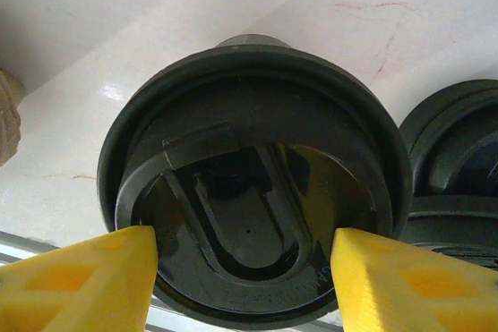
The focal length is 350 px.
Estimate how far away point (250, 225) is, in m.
0.088
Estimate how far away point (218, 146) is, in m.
0.077
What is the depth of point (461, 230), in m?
0.166
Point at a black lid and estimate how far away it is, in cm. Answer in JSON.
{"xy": [253, 148], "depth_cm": 7.9}
